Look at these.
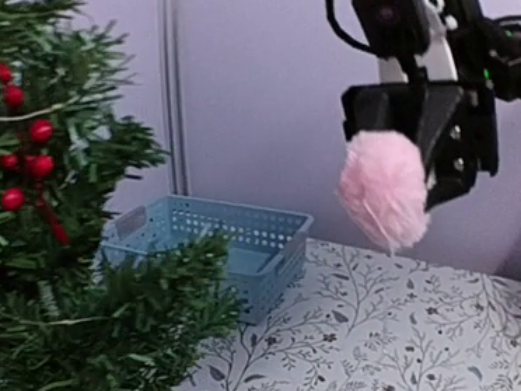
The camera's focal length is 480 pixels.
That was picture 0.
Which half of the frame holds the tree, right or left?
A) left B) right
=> A
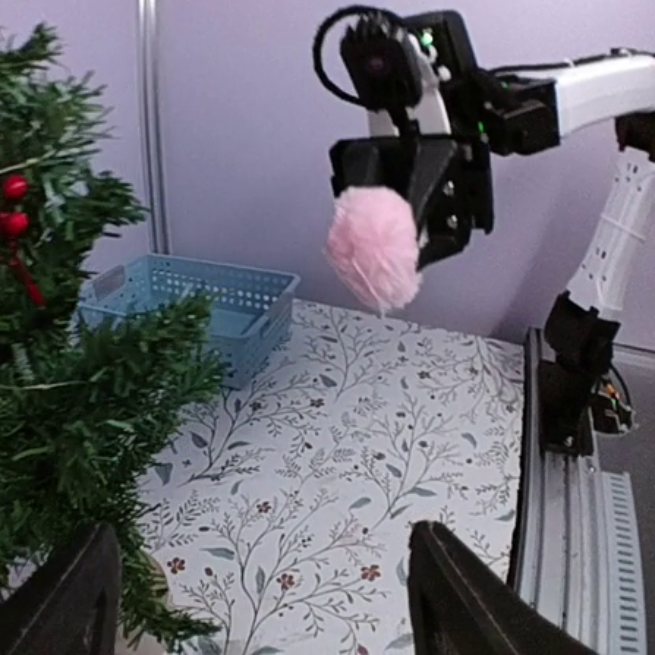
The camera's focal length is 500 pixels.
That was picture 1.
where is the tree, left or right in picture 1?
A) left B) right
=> A
